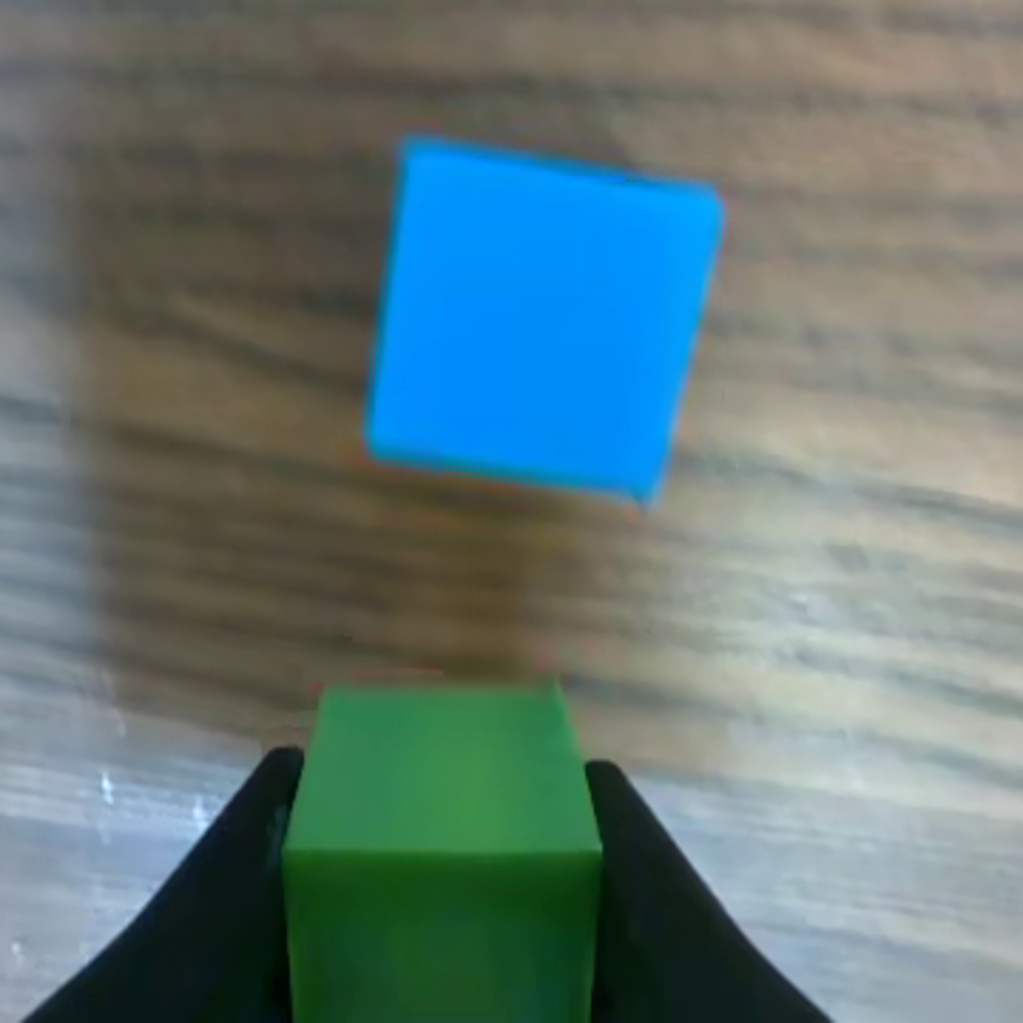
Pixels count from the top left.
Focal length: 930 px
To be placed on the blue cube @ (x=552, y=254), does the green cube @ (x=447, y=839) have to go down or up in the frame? Up.
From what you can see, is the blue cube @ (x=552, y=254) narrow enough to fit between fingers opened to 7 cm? Yes.
